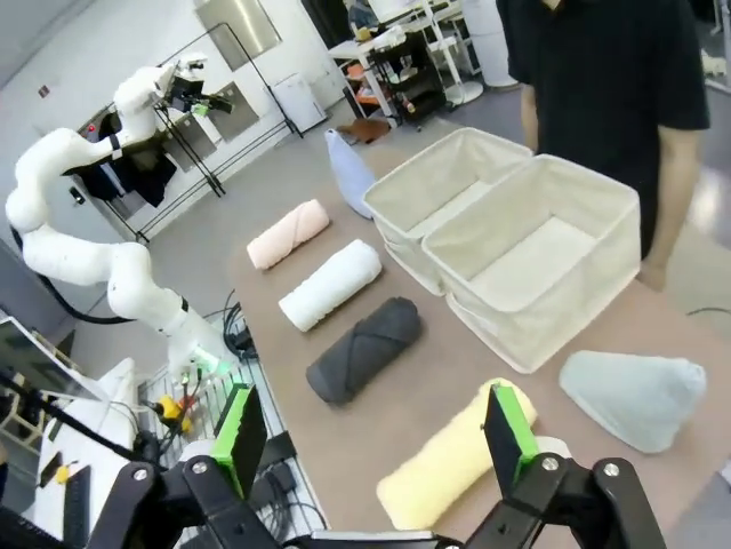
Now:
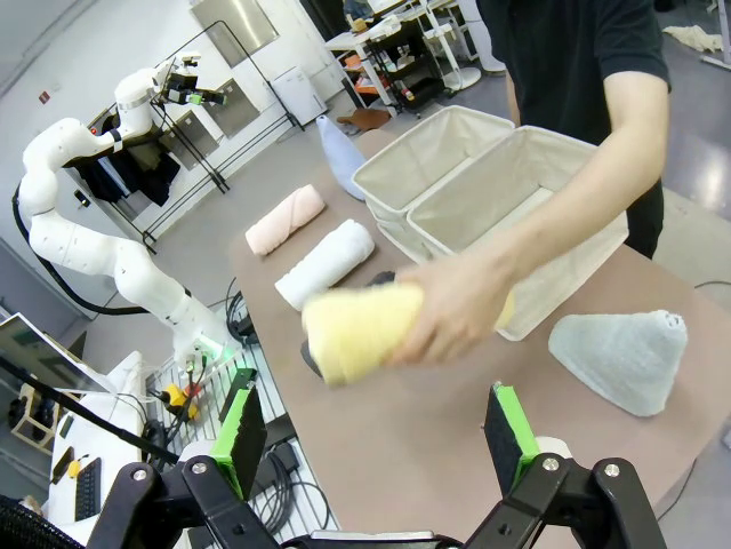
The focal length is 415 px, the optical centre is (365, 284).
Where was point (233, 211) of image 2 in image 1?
[229, 215]
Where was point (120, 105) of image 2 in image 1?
[121, 111]
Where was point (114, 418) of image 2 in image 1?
[105, 426]
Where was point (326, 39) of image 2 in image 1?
[328, 46]
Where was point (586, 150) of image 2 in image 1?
[606, 184]
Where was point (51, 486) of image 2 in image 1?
[38, 490]
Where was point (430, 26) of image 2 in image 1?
[434, 39]
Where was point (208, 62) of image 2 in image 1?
[211, 64]
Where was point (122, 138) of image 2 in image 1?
[122, 146]
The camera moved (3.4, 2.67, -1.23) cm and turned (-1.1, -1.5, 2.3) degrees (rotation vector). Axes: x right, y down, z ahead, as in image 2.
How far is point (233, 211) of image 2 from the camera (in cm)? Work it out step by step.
Same point in image 1: (229, 215)
Lens distortion: small
Corrected for the turn = (229, 215) rotated by (1.1, 1.5, -2.3) degrees = (238, 213)
Shift in x = 238 - 233 = 5 px, too small to triangulate
Depth by eye: about 366.8 cm
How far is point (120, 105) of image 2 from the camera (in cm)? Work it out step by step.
Same point in image 1: (121, 111)
Lens distortion: too large to triangulate
Depth by eye: about 92.4 cm
